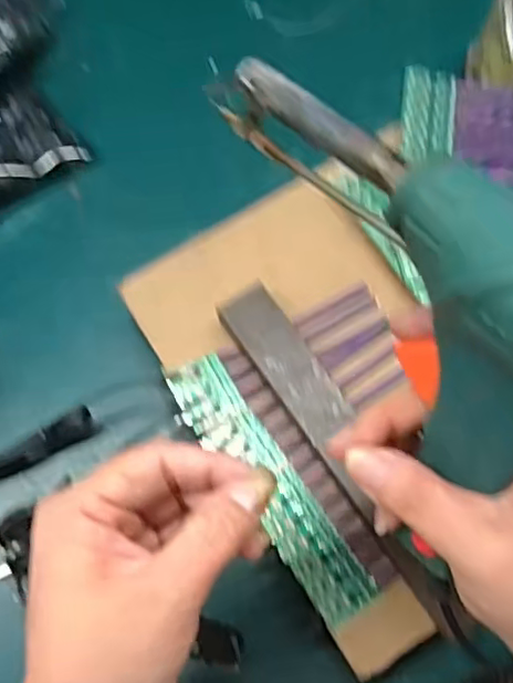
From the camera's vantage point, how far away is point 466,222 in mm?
189

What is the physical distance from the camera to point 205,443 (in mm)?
357

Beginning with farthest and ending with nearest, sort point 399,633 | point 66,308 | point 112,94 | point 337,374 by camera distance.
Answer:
1. point 112,94
2. point 66,308
3. point 337,374
4. point 399,633

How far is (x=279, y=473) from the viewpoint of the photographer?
352 millimetres

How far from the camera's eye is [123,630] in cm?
20.1

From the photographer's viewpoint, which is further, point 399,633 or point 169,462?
point 399,633

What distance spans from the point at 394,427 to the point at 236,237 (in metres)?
0.20

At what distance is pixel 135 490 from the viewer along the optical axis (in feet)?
0.75

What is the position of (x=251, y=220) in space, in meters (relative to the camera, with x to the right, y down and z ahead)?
(-0.003, -0.071, 0.407)

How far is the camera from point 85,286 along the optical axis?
44.2 centimetres

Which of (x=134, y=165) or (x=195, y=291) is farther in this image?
(x=134, y=165)

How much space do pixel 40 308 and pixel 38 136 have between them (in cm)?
12.1

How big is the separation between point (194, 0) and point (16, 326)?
0.899ft

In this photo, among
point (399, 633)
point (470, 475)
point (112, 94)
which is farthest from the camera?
point (112, 94)

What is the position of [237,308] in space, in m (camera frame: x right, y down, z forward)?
(-0.011, -0.017, 0.371)

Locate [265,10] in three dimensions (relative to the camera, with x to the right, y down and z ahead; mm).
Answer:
(6, -238, 513)

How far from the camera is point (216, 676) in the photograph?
34.7 centimetres

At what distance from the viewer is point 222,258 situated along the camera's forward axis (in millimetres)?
400

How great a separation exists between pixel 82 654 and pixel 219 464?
7.9 centimetres

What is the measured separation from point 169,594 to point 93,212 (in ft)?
1.04

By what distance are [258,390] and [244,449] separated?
3.5 centimetres

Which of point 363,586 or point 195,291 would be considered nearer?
point 363,586

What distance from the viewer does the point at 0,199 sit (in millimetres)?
449
